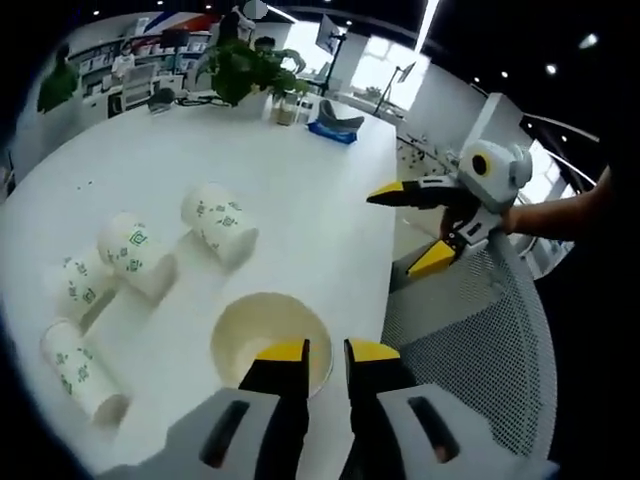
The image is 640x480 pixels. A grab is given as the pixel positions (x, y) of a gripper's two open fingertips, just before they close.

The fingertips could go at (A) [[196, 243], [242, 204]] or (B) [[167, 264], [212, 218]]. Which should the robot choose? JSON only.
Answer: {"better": "A", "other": "finger_hits_object"}

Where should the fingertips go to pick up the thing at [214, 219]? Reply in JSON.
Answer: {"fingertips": [[194, 240], [242, 206]]}

